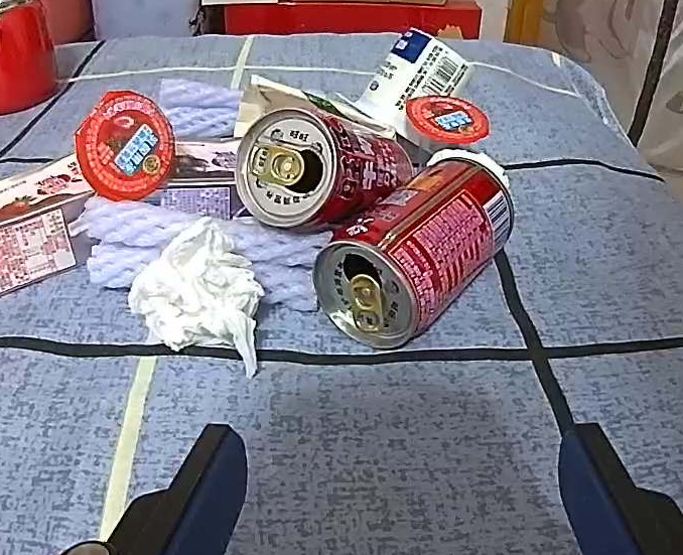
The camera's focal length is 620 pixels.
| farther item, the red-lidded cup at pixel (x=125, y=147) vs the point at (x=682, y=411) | the red-lidded cup at pixel (x=125, y=147) |
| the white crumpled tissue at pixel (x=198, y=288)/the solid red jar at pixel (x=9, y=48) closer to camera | the white crumpled tissue |
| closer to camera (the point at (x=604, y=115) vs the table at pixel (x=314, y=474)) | the table at pixel (x=314, y=474) |
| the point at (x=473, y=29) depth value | 904 millimeters |
